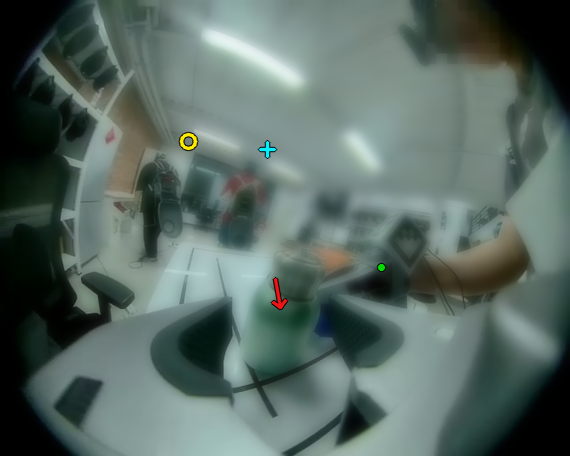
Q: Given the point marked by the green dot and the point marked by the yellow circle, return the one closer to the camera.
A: point marked by the green dot
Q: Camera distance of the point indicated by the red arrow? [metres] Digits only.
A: 0.11
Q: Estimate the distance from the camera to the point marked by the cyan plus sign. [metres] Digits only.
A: 3.24
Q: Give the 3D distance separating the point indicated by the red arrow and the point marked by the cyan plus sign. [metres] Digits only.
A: 3.86
